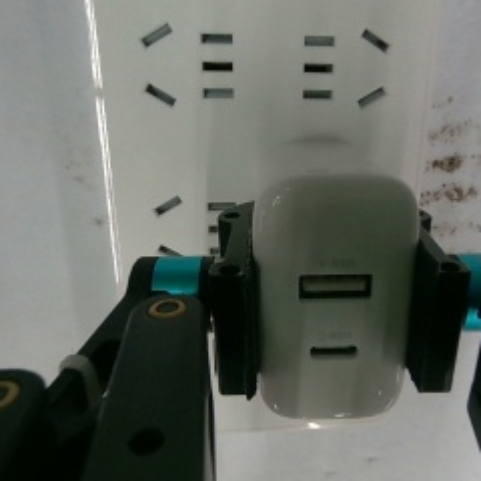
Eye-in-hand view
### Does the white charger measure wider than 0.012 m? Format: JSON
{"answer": true}

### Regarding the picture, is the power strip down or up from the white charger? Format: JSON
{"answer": "up"}

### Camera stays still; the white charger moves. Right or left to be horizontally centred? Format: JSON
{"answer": "left"}

